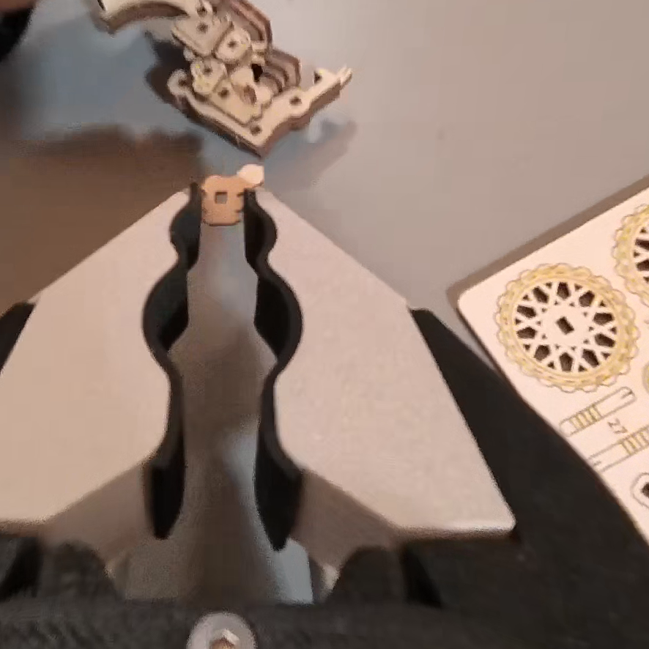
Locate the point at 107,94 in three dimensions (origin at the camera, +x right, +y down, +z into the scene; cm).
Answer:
(-8.1, -8.6, 19.8)

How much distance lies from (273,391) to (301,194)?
11.6cm

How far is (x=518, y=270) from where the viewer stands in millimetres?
176

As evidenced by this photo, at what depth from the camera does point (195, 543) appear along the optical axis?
0.538ft

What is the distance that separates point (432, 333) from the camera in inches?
3.72

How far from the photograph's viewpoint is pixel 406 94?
0.19m

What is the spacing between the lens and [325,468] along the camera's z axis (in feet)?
0.24

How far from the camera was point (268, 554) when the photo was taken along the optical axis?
0.535 feet

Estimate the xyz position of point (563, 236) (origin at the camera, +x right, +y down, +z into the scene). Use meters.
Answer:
(0.065, -0.027, 0.179)

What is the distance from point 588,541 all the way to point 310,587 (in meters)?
0.10

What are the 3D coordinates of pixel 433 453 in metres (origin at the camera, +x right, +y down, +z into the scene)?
(0.012, 0.014, 0.077)

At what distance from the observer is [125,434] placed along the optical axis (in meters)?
0.07

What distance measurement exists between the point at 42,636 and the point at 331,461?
35mm

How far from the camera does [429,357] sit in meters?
0.09

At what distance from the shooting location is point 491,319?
0.17 metres

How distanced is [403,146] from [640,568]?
143 millimetres
